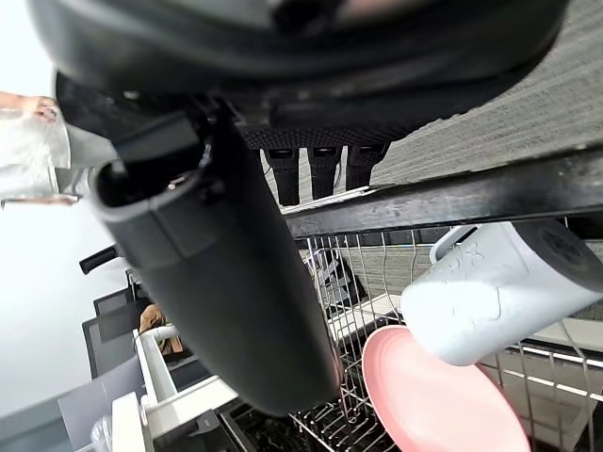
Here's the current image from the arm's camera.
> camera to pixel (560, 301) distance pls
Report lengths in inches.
About 5.9 inches.
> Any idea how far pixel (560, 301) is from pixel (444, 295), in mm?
About 59 millimetres.
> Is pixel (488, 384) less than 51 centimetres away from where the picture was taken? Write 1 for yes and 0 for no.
1
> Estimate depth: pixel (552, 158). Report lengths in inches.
About 4.5 inches.
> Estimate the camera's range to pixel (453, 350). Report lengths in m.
About 0.191 metres.
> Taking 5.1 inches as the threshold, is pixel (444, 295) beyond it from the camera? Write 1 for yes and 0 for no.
1
